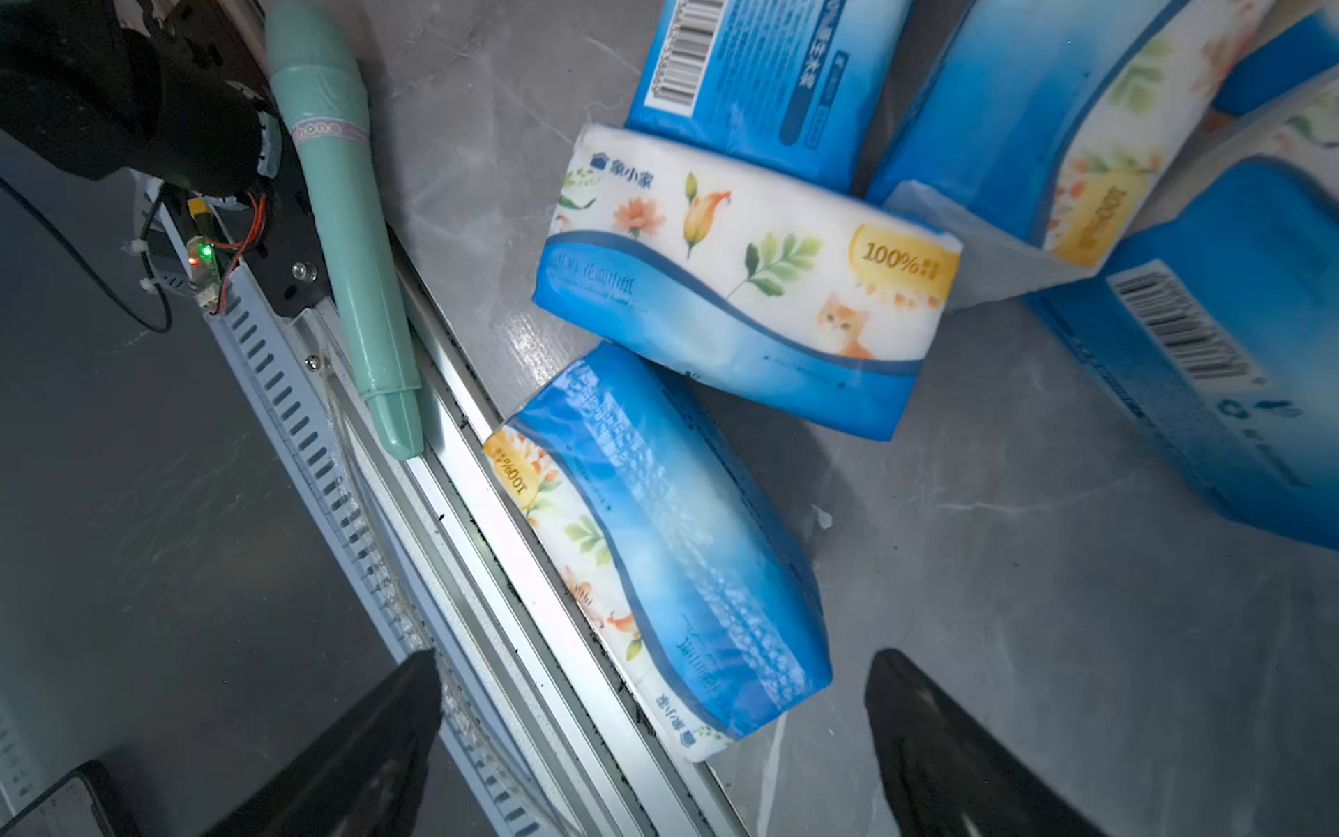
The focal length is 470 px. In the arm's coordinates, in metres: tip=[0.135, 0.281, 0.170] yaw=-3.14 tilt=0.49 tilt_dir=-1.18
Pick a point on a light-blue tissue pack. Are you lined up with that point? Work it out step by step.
Light-blue tissue pack: at (676, 556)
Spot straight below the gripper: (697, 567)
Offset right in the picture ≈ -0.008 m
Offset up in the picture ≈ 0.003 m
Picture right, in the arm's axes = (cos(yaw), sin(yaw)) = (cos(-3.14), sin(-3.14)) = (-1.000, -0.002)
Picture up, in the arm's axes = (-sin(yaw), cos(yaw)) = (0.002, -1.000)
Move = offset right · picture right + offset up · picture up = -0.008 · (-1.000, -0.002) + 0.003 · (0.002, -1.000) = (0.008, -0.003) m
Goal = tip + move = (0.135, 0.281) + (0.008, -0.003) = (0.143, 0.278) m
Length of the move = √(0.008² + (-0.003)²) = 0.009 m
Lined up (within 0.02 m)? 0.009 < 0.02, so yes
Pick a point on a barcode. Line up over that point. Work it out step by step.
Barcode: at (690, 39)
Spot straight below the gripper: (697, 567)
Offset right in the picture ≈ -0.007 m
Offset up in the picture ≈ 0.177 m
Picture right, in the arm's axes = (cos(yaw), sin(yaw)) = (cos(-3.14), sin(-3.14)) = (-1.000, -0.002)
Picture up, in the arm's axes = (-sin(yaw), cos(yaw)) = (0.002, -1.000)
Move = offset right · picture right + offset up · picture up = -0.007 · (-1.000, -0.002) + 0.177 · (0.002, -1.000) = (0.007, -0.177) m
Goal = tip + move = (0.135, 0.281) + (0.007, -0.177) = (0.142, 0.104) m
Length of the move = √(0.007² + (-0.177)²) = 0.177 m
Lined up before the move (within 0.02 m)? 0.177 ≥ 0.02, so no
